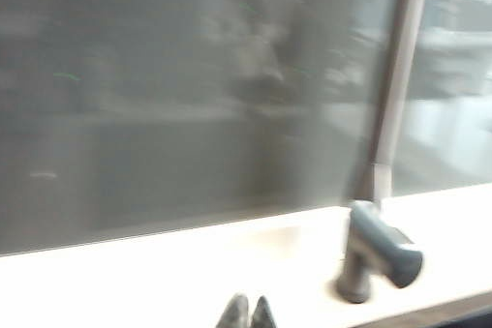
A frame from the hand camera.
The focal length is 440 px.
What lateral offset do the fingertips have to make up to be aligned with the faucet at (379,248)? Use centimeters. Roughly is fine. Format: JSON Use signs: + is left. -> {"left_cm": -8}
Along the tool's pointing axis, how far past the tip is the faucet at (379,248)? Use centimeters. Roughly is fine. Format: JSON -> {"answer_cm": 22}
